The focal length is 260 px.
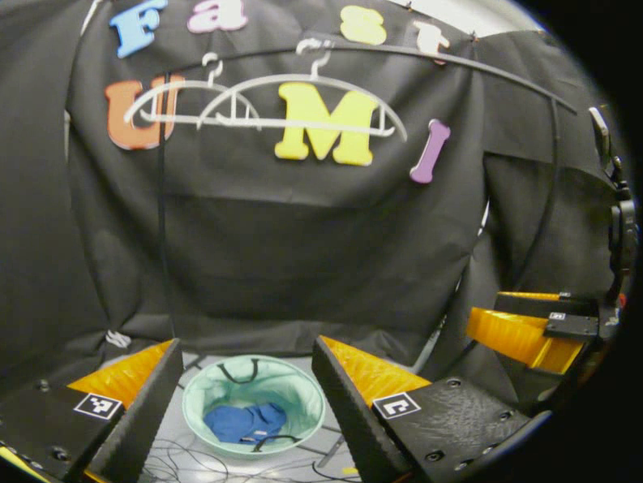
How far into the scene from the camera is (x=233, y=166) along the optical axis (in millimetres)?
750

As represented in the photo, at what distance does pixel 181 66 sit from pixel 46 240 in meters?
0.84

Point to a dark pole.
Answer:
(160, 203)

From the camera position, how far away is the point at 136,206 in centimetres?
72.6

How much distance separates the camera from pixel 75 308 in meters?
0.65

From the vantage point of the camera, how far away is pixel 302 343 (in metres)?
1.14

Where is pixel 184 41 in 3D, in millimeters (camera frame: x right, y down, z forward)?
(-391, -770, 526)

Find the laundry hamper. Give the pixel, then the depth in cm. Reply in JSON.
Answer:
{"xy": [302, 398], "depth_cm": 58.8}

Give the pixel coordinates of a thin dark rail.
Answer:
(465, 62)

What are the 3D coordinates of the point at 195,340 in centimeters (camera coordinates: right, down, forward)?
(-53.6, 52.1, 99.0)

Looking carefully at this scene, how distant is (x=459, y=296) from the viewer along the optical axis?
1.15 meters

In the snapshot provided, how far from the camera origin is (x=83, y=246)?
0.69m

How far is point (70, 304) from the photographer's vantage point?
24.67 inches

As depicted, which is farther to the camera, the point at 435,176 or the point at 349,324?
the point at 349,324

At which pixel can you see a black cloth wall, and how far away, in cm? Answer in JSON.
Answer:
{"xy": [261, 260], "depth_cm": 90.7}

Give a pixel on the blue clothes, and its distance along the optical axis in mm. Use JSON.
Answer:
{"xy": [246, 423], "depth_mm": 608}

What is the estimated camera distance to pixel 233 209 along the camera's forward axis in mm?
793

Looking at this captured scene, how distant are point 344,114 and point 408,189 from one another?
0.38 m

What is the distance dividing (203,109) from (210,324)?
38.27 inches

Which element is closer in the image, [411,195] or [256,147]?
[256,147]

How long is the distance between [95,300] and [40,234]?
0.43 metres

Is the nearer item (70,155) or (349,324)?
(70,155)
